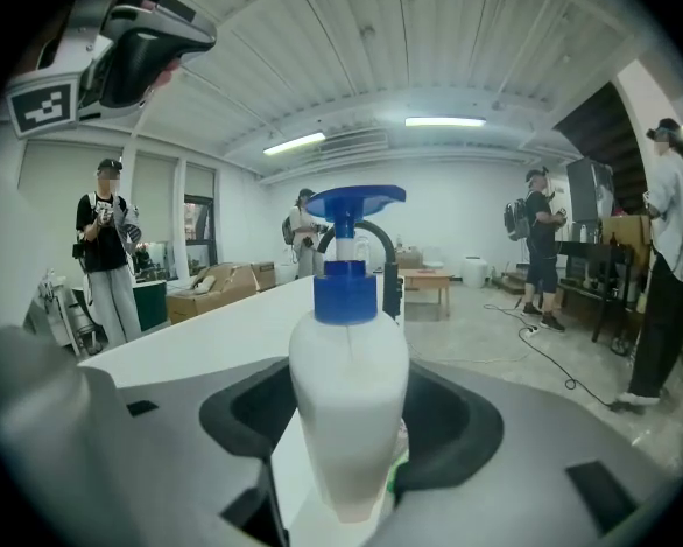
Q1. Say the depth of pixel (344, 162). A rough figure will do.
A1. 309 cm

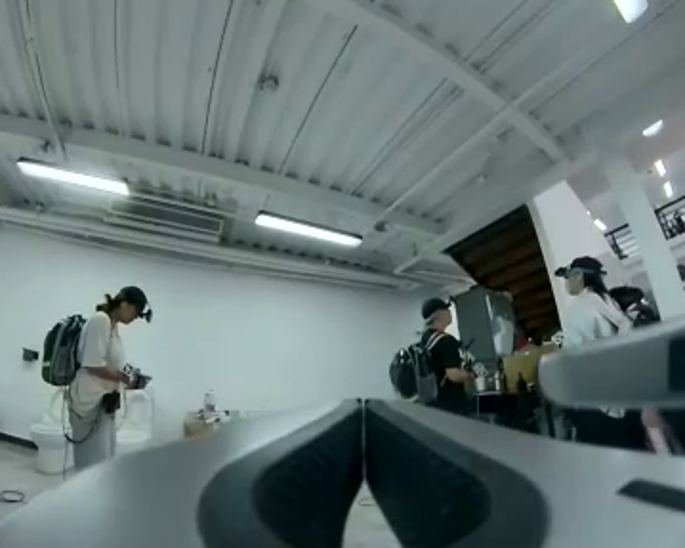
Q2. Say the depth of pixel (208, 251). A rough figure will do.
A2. 316 cm

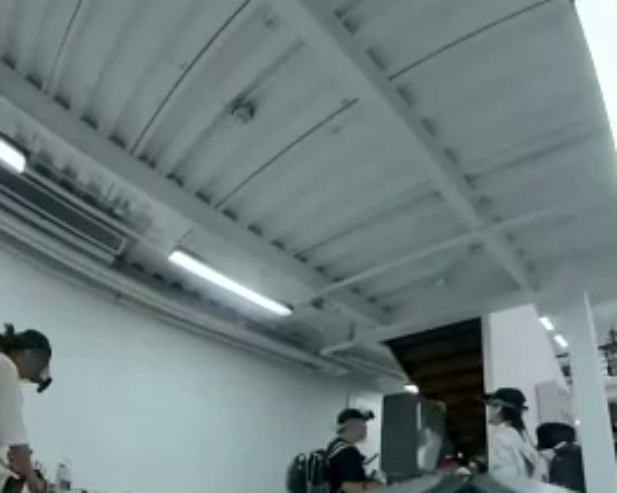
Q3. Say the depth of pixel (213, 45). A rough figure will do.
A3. 179 cm

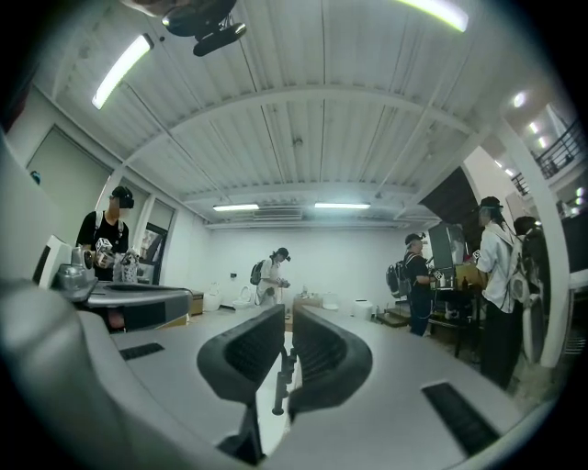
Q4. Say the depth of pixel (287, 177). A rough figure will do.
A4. 243 cm

